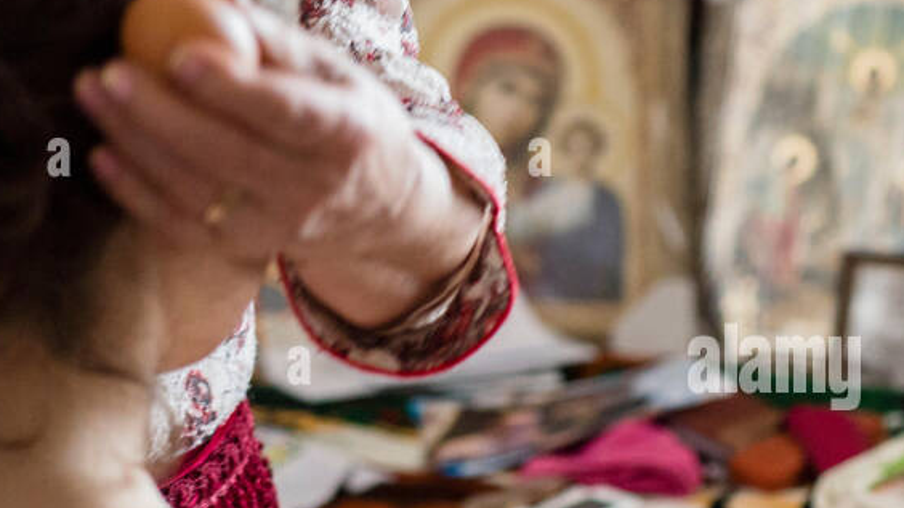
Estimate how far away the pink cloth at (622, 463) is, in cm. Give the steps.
Edge pixels: (525, 463), (699, 490)
Physical size ≈ 22.0 cm
Apparent size = sqrt((699 - 525)^2 + (490 - 463)^2) = 176 px
Focal length ≈ 2070 px
Depth = focal length * physical size / apparent size = 2070 * 22.0 / 176 = 258.8 cm
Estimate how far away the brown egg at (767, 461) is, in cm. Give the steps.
Edge pixels: (727, 464), (808, 465)
Physical size ≈ 9.9 cm
Apparent size = sqrt((808 - 727)^2 + (465 - 464)^2) = 81 px
Depth = focal length * physical size / apparent size = 2070 * 9.9 / 81 = 253.0 cm
